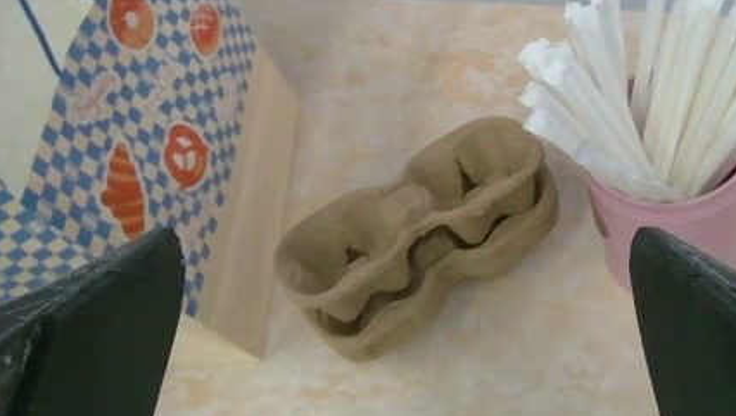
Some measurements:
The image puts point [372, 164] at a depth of 72 centimetres.
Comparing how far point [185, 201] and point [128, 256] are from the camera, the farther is point [185, 201].
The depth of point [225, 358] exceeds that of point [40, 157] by 20 centimetres.
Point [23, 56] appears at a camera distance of 51 centimetres.
